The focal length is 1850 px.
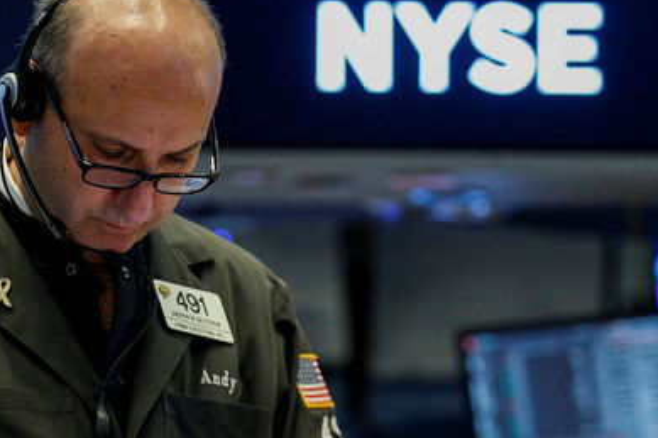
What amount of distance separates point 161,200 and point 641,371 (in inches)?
142

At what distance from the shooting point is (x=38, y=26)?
232cm

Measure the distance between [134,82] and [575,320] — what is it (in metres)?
3.67

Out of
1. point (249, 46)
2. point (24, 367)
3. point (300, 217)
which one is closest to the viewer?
point (24, 367)

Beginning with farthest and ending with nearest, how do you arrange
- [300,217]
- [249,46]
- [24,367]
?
[300,217]
[249,46]
[24,367]

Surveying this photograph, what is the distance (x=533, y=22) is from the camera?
4152 mm

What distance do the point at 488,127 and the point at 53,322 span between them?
6.81 feet

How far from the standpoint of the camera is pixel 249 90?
163 inches

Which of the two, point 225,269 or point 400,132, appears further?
point 400,132

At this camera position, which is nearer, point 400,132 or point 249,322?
point 249,322

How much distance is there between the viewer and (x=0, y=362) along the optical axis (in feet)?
7.24

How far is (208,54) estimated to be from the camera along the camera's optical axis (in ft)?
7.49

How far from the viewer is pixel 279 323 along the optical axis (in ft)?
8.41

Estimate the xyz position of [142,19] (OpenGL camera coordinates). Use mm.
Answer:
(-225, 241, -2250)

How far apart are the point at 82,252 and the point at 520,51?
202 cm

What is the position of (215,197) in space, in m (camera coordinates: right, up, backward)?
(-0.45, 0.09, -7.42)

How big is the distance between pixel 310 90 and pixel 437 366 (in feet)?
36.0

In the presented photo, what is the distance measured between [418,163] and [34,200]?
319 centimetres

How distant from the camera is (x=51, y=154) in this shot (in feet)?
7.45

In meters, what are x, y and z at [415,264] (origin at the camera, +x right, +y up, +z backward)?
(0.69, -0.37, -14.81)

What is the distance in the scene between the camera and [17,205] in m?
2.34

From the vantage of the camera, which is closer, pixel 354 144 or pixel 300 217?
pixel 354 144

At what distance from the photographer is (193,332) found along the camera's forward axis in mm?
2369
